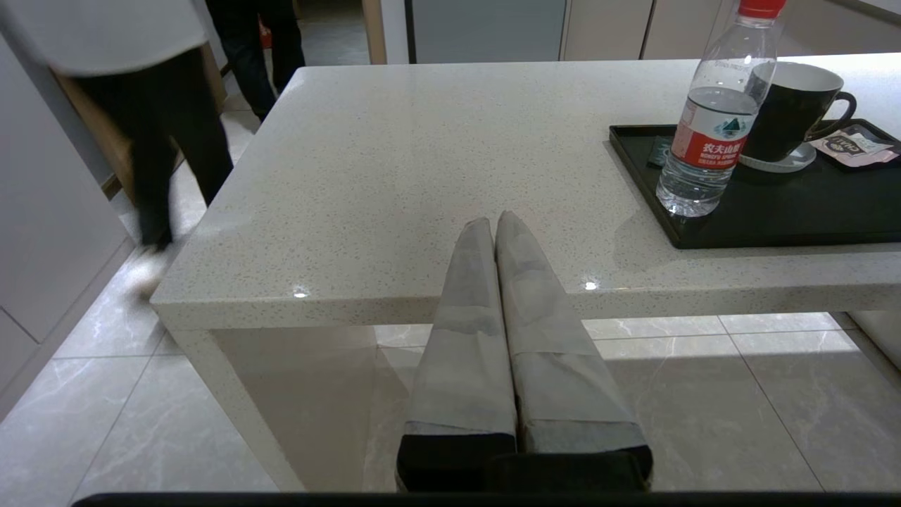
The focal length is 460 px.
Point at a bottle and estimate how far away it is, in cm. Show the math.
Position in the image: (712, 127)
Opposite edges: (688, 91), (756, 118)
Span in the image = √((756 - 688)² + (118 - 91)²) = 73 px
Physical span ≈ 6.6 cm
Distance = focal length × physical span / span in the image = 460 × 6.6 / 73 = 41.6 cm
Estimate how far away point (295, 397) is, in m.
0.694
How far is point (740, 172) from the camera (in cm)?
57.5
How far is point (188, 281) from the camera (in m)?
0.435
